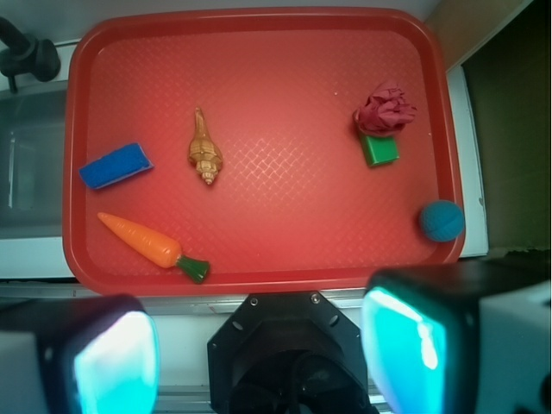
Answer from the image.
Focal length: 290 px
Operator: Along the viewing direction, how far away is the surface at (397,185)? Answer in centimeters. No need to be exact.
Robot: 30 centimeters
Operator: Along the viewing direction, how far away is the green block at (380,150)? Answer in centimeters. No need to be exact.
Robot: 28 centimeters
Operator: Along the viewing direction, how far away is the surface at (23,43)? Answer in centimeters. No need to be exact.
Robot: 27 centimeters
Operator: Along the viewing direction, how far away is the surface at (118,75)? Answer in centimeters. No need to be exact.
Robot: 30 centimeters
Operator: Along the viewing direction, how far away is the surface at (256,157)? Answer in centimeters. No need to be exact.
Robot: 29 centimeters
